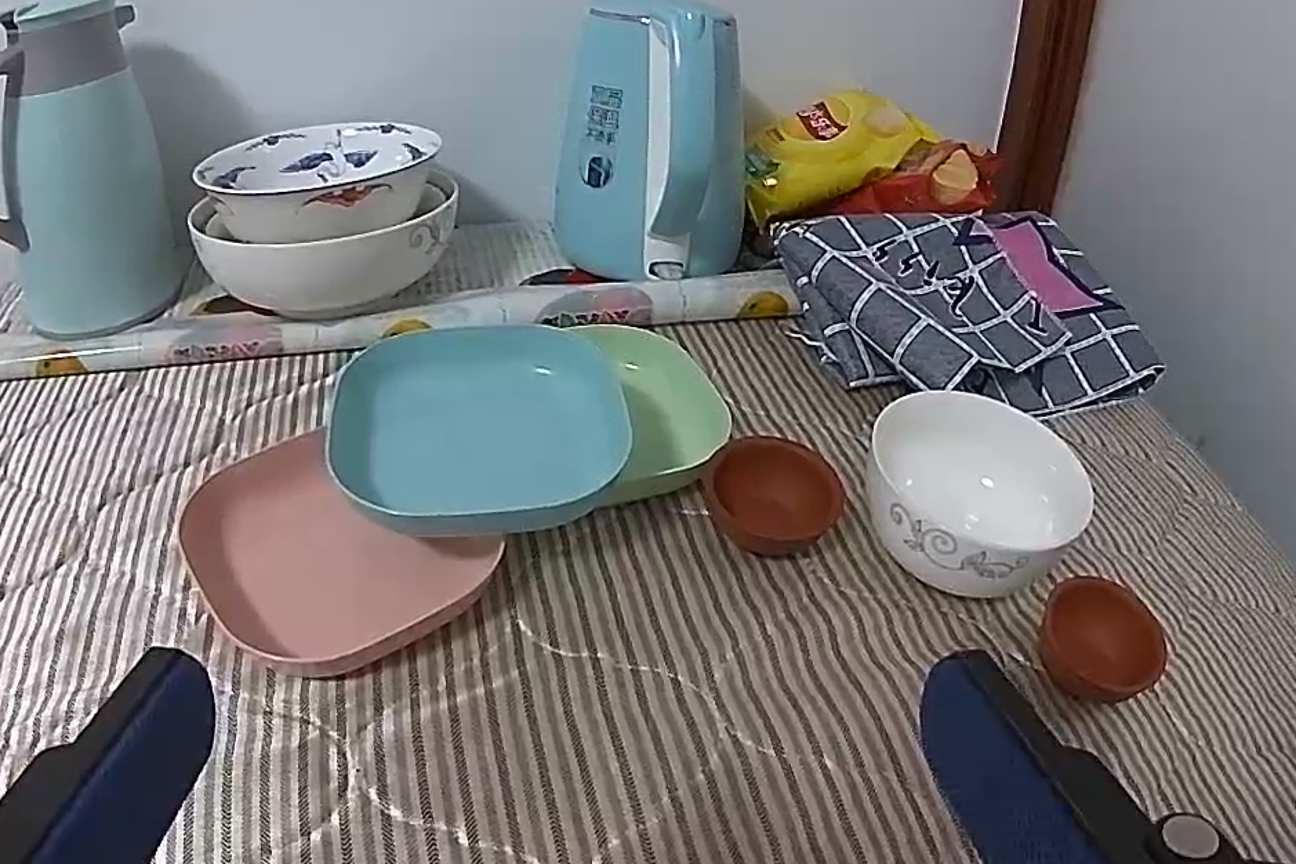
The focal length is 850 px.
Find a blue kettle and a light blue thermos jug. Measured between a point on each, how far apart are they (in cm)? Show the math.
Blue kettle: pixel (649, 199), depth ~ 57.3 cm
Light blue thermos jug: pixel (89, 229), depth ~ 51.2 cm
Difference in the image plane ~ 38.9 cm
Depth difference = 57.3 - 51.2 = 6.1 cm
Distance = sqrt(difference in the image plane**2 + depth difference**2) = sqrt(38.9**2 + 6.1**2) = 39.4 cm
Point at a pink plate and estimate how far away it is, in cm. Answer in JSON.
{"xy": [296, 573], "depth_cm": 38.8}
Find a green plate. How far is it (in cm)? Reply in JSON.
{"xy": [679, 417], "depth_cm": 49.2}
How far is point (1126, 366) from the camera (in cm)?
52.5
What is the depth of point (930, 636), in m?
0.373
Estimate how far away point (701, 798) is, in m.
0.306
